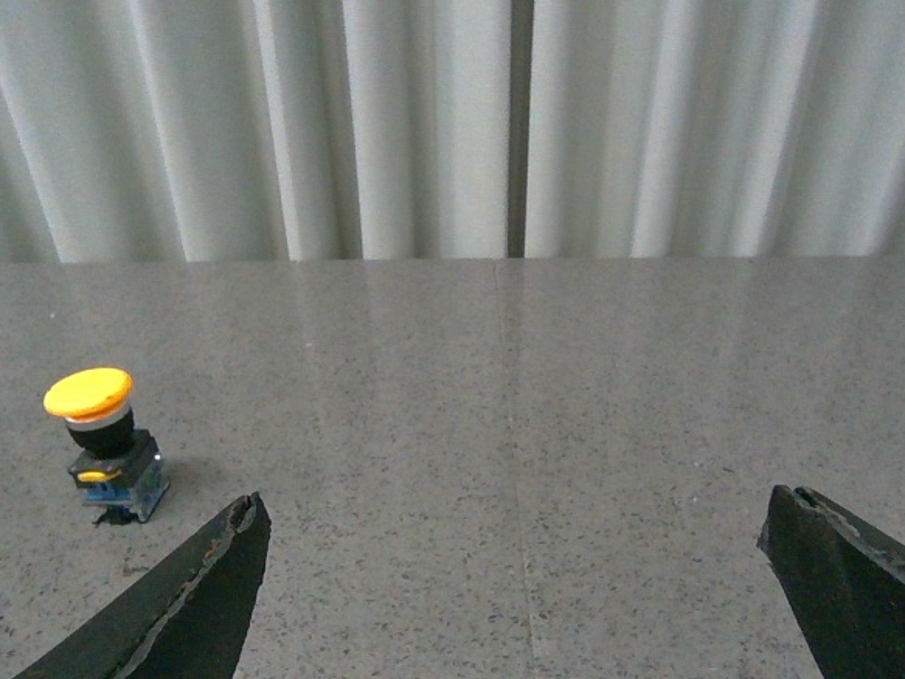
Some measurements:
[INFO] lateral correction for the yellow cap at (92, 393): left
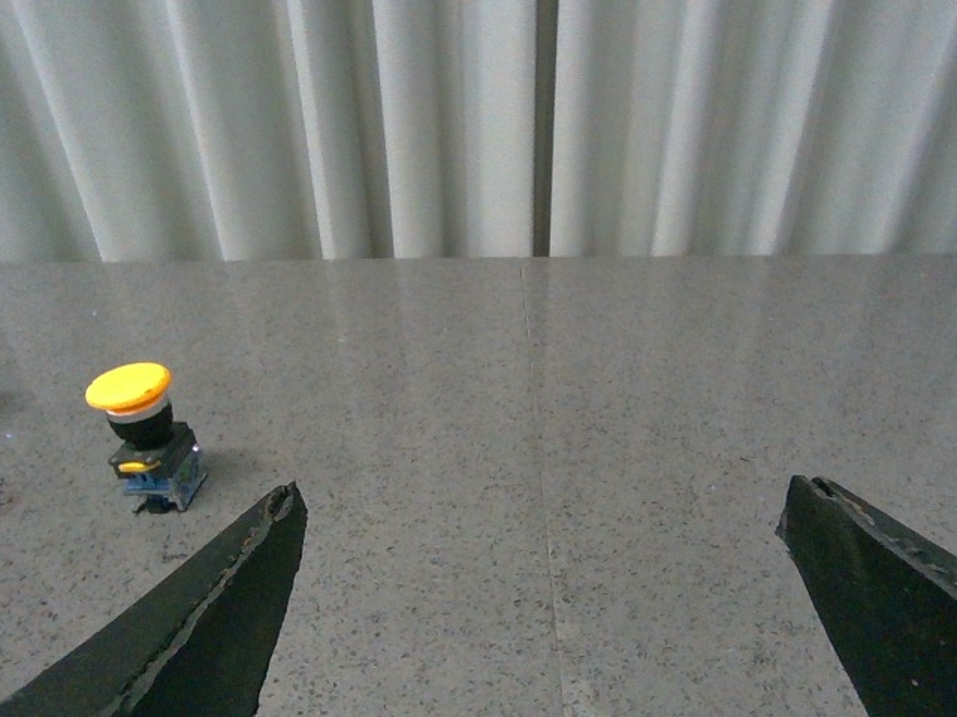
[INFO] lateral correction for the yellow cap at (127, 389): left
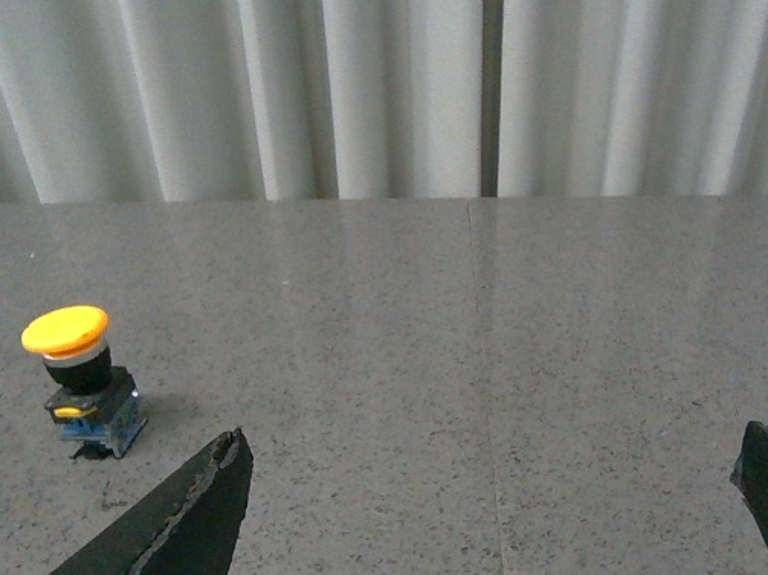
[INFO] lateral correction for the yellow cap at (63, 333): left
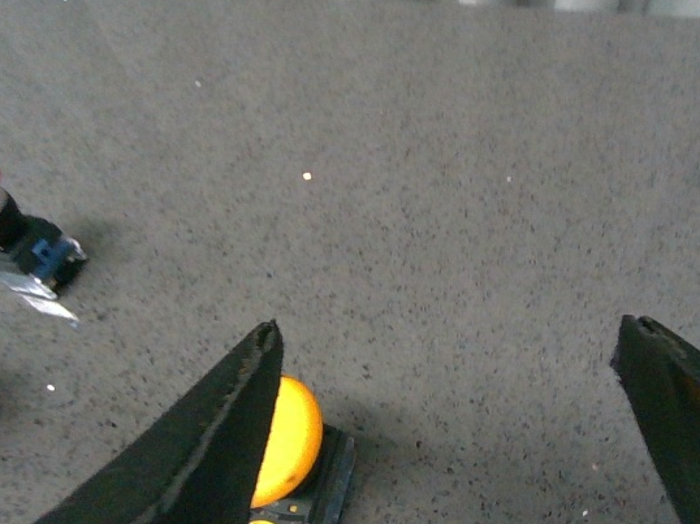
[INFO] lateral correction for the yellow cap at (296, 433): left
